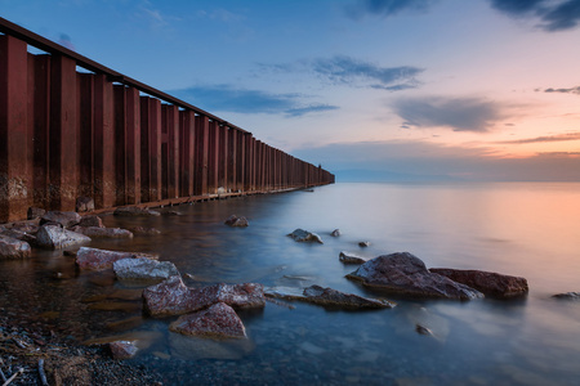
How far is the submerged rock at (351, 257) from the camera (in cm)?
420.7
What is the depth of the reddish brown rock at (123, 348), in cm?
180.8
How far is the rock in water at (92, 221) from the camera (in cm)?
530.5
